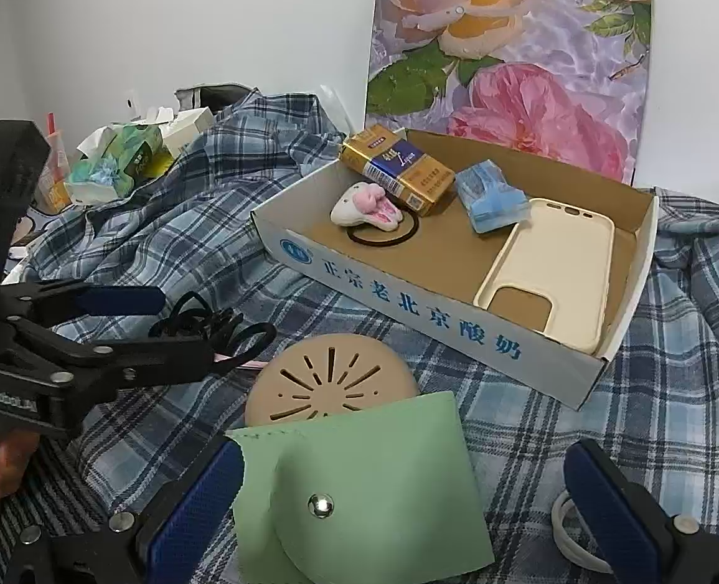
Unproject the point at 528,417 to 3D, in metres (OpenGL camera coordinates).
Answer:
(0.076, -0.056, -0.153)

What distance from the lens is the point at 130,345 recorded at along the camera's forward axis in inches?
4.89

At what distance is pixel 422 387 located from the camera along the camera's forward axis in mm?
178

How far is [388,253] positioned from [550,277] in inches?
4.34

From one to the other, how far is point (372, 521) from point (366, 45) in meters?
0.531

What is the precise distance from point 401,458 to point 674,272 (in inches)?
9.10

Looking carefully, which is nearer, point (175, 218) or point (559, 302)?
point (559, 302)

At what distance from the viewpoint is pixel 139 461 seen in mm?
164

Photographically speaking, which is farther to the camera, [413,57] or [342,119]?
[342,119]

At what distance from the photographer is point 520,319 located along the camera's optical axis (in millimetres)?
198

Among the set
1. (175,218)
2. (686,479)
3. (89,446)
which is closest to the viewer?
(686,479)

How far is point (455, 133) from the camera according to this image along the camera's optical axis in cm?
35.7

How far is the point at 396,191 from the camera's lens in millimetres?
287

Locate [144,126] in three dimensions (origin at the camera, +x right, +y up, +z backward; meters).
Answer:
(-0.320, 0.248, -0.459)

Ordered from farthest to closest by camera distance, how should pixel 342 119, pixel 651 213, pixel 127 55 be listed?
1. pixel 127 55
2. pixel 342 119
3. pixel 651 213

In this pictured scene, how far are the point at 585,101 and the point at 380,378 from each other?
0.974 feet

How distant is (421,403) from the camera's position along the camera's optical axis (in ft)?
0.449

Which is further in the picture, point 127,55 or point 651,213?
point 127,55

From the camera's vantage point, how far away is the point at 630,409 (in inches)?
5.61

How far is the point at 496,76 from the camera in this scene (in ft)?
1.012

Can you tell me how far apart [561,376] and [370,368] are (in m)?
0.086

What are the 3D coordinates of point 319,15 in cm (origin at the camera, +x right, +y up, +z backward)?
(-7.0, 40.4, -44.9)

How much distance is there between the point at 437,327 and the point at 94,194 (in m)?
0.492
